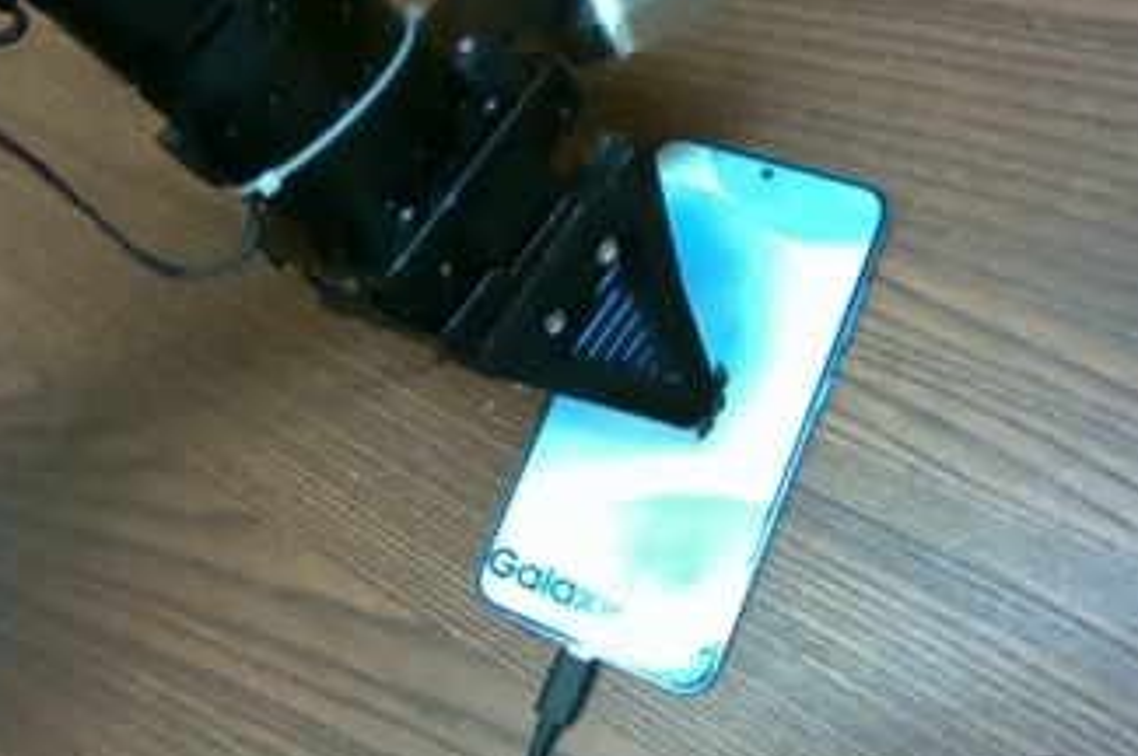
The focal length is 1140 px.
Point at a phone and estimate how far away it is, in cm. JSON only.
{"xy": [642, 509], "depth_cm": 33.9}
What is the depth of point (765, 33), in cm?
37.1
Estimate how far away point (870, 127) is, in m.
0.350
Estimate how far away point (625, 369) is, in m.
0.287
